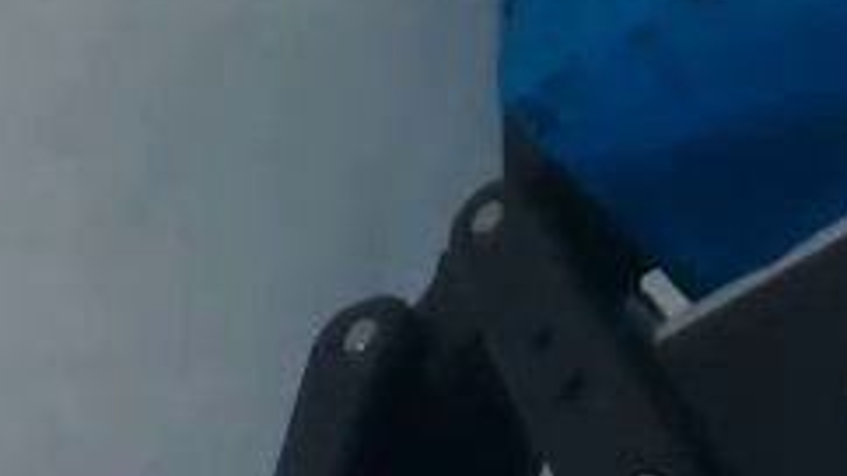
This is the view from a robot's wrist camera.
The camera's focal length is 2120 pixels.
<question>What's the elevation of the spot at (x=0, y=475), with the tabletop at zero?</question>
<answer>0.0 centimeters.</answer>
